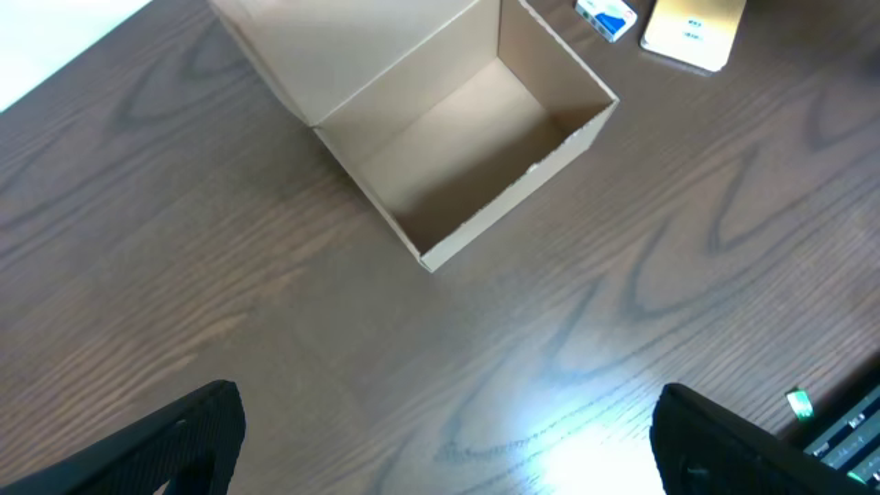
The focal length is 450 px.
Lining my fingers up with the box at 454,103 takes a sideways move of 11 millimeters to the right.
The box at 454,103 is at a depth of 444 millimeters.
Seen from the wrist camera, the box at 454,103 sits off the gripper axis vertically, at 5 millimeters up.
